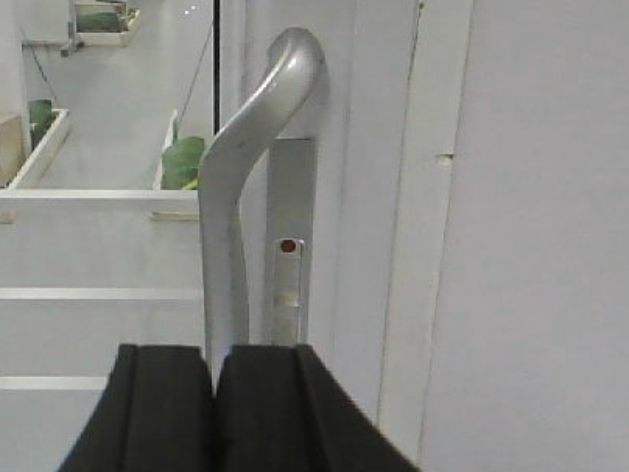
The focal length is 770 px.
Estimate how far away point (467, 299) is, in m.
0.494
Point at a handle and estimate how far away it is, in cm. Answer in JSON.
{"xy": [223, 200], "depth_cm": 37.4}
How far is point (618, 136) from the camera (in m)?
0.429
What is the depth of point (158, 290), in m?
0.488
